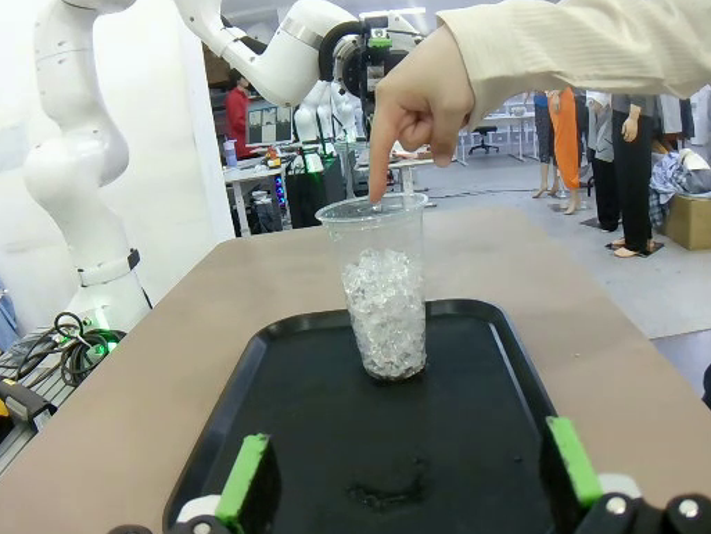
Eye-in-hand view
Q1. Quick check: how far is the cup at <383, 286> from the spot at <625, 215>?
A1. 312 cm.

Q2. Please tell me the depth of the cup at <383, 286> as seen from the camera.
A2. 38 cm.

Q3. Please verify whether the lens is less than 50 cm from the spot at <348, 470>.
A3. Yes.

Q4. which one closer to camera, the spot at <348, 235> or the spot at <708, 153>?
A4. The spot at <348, 235>.

